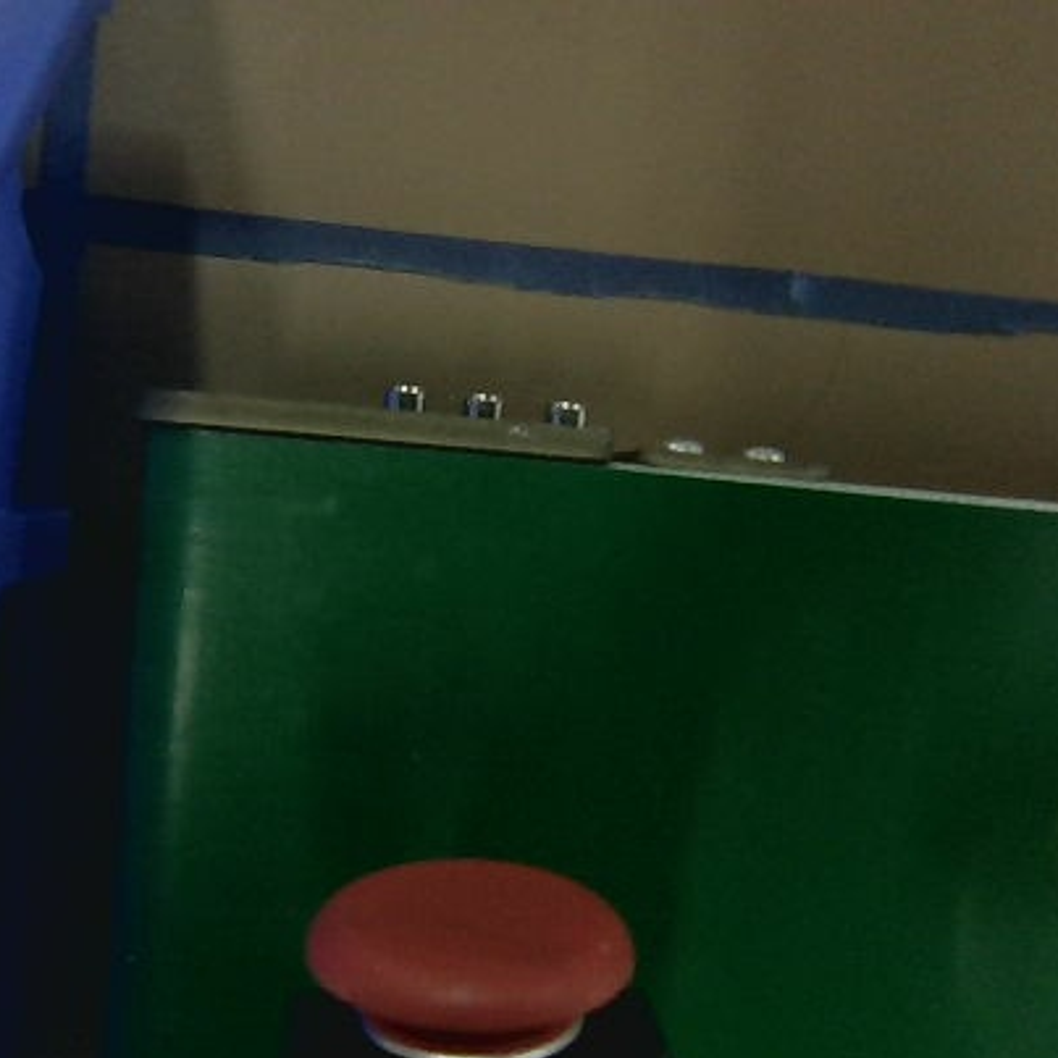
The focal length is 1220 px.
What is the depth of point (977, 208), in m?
0.277
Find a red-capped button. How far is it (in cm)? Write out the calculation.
Location: (471, 956)
Opposite edges: (308, 956), (634, 956)
Size in the image = 634 - 308 = 326 px
Physical size ~ 3.8 cm
Distance from the camera = focal length * physical size / size in the image = 1220 * 3.8 / 326 = 14.2 cm
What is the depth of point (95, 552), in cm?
27.5
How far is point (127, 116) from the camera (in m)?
0.266
